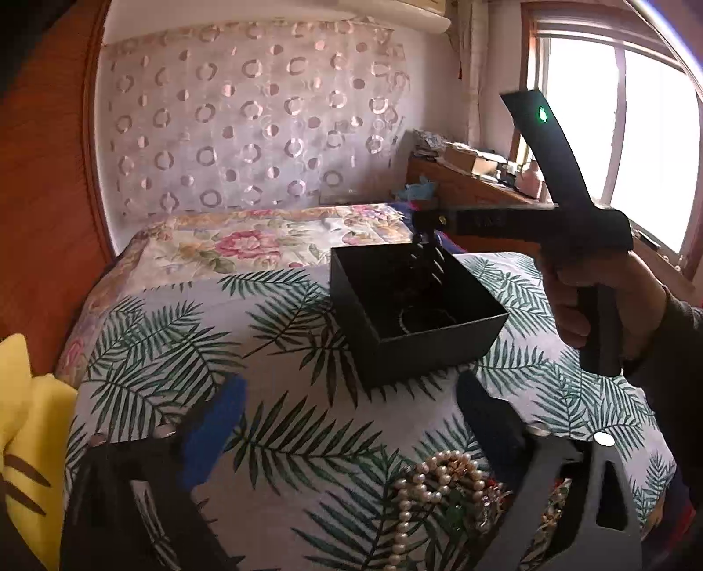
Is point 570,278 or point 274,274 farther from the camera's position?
point 274,274

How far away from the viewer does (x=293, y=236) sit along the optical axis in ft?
3.603

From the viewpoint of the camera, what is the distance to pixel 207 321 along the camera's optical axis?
9.78 inches

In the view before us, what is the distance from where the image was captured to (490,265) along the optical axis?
1.284 feet

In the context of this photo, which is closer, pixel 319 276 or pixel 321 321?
pixel 321 321

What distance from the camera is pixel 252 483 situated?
0.446ft

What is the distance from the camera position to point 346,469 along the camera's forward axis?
153mm

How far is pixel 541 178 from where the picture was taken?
122.5 centimetres

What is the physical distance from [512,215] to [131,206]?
90.00 inches

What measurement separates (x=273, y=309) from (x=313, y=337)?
0.058m

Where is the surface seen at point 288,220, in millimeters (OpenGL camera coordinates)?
(-300, 372, -1223)

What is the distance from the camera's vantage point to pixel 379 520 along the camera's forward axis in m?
0.125

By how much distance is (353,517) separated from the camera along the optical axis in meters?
0.126

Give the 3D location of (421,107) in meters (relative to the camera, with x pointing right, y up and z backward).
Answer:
(0.592, 1.606, -1.805)

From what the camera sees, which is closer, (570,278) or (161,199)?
(570,278)

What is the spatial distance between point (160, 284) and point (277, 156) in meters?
1.433

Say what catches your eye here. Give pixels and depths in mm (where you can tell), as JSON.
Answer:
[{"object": "cluttered wooden desk", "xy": [475, 175], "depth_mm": 1510}, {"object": "open black box", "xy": [413, 307], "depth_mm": 295}, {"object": "yellow plush toy", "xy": [31, 417]}, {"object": "dark beaded strand", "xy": [419, 257]}, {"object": "leaf-print cloth", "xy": [286, 351], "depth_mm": 230}, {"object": "floral quilt", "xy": [264, 245], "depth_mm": 1000}]

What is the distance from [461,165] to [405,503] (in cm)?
192.8
